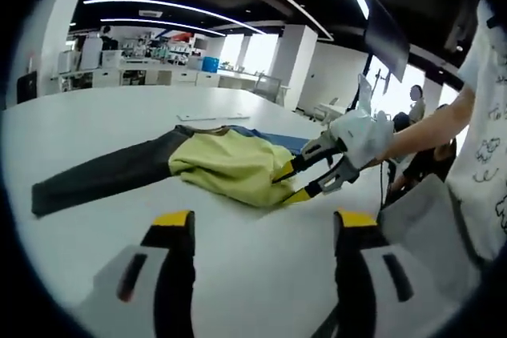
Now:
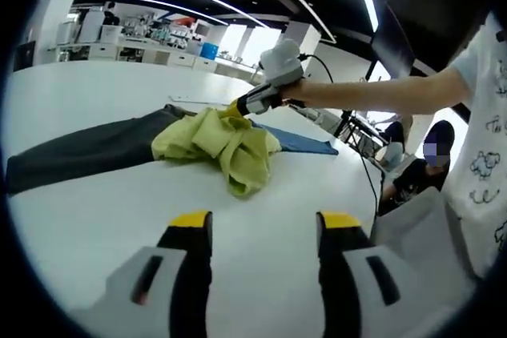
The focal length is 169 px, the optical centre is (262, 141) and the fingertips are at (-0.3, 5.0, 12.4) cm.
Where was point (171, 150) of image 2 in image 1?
[187, 167]
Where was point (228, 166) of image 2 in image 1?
[243, 178]
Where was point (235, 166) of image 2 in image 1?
[250, 177]
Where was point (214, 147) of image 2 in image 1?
[226, 161]
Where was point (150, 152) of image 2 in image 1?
[168, 170]
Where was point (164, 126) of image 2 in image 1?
[177, 145]
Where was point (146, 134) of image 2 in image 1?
[161, 154]
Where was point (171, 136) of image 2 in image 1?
[184, 154]
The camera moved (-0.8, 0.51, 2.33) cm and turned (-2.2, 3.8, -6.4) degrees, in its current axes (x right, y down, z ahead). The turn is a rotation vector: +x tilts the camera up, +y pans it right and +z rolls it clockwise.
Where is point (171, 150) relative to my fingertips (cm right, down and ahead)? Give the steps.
Match in image 1: (187, 167)
Lens distortion: small
Corrected for the turn = (187, 167) rotated by (2.2, -3.8, 6.4) degrees = (171, 152)
Parallax in y = 152 - 150 = 2 px, too small to triangulate
Depth by eye: about 23.1 cm
Right of the camera: about -13.9 cm
Down from the camera: about 1.4 cm
Offset = (right, down, depth) - fingertips = (-13.9, 1.4, 23.1) - (-0.3, 5.0, 12.4) = (-13.6, -3.6, 10.7) cm
Would the fingertips close on that exact spot? no
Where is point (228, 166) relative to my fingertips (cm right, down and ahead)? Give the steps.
Match in image 1: (243, 178)
Lens distortion: small
Corrected for the turn = (243, 178) rotated by (2.2, -3.8, 6.4) degrees = (228, 169)
Parallax in y = 169 - 166 = 3 px, too small to triangulate
Depth by eye: about 25.2 cm
Right of the camera = (x - centre x) * depth / focal length = (228 - 262) * 25.2 / 169 = -5.1 cm
Down from the camera = (y - centre y) * depth / focal length = (166 - 141) * 25.2 / 169 = 3.7 cm
Offset = (right, down, depth) - fingertips = (-5.1, 3.7, 25.2) - (-0.3, 5.0, 12.4) = (-4.8, -1.3, 12.8) cm
Would the fingertips close on that exact spot? no
